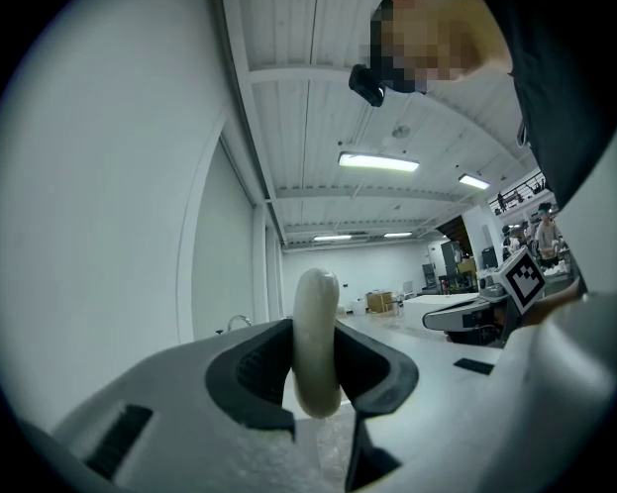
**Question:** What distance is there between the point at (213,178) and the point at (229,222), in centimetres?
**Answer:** Close to 47.9 cm.

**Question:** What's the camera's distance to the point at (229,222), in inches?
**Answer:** It's roughly 56.8 in from the lens.

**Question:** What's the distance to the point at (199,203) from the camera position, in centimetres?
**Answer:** The camera is 65.1 cm from the point at (199,203).

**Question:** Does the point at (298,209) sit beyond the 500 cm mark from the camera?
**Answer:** no

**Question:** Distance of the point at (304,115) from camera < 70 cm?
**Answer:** no

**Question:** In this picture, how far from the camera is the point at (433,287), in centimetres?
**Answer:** Roughly 517.4 cm.

